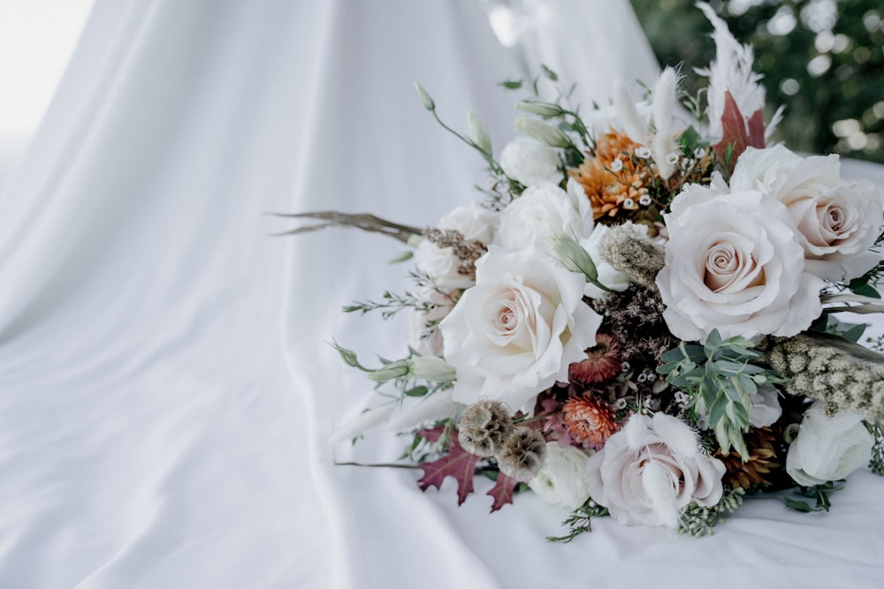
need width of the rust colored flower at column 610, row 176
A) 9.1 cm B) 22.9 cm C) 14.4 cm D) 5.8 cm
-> D
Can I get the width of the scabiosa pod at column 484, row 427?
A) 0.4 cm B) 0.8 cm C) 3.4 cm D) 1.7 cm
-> C
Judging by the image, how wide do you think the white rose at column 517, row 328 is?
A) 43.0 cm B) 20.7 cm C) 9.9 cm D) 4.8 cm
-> C
